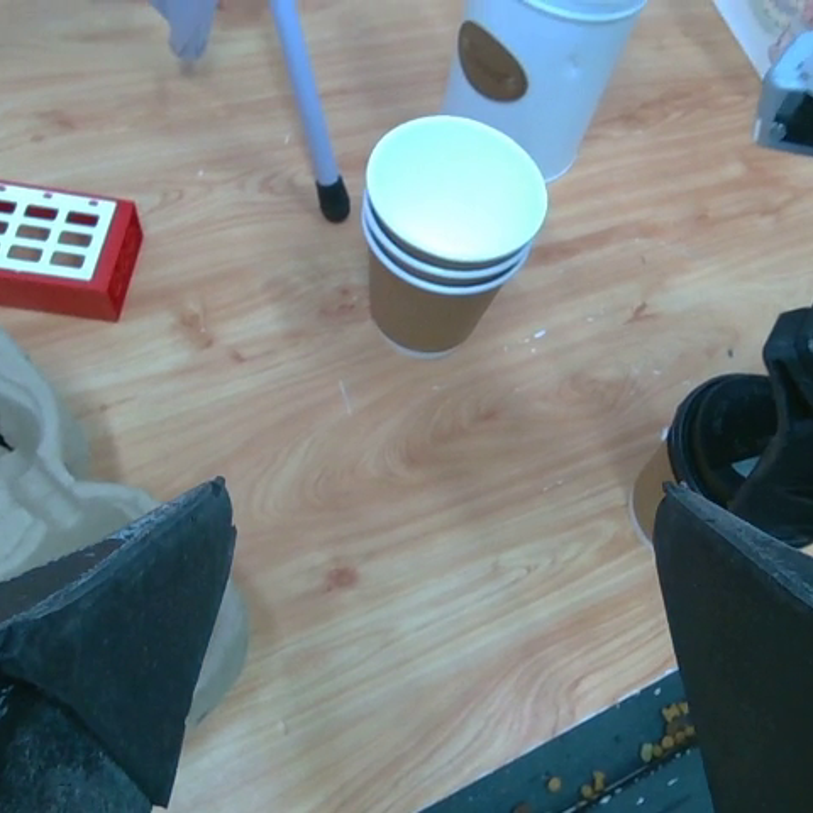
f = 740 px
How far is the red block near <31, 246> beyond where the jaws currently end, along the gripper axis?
23.5 centimetres more.
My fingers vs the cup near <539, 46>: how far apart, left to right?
5.2 centimetres to the right to line up with the cup near <539, 46>.
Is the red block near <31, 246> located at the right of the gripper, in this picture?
no
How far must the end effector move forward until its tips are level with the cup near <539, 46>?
About 35.1 centimetres, forward only.
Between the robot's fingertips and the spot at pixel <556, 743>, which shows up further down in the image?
In the image, the spot at pixel <556, 743> appears further down.
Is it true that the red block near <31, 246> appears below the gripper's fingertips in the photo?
No.
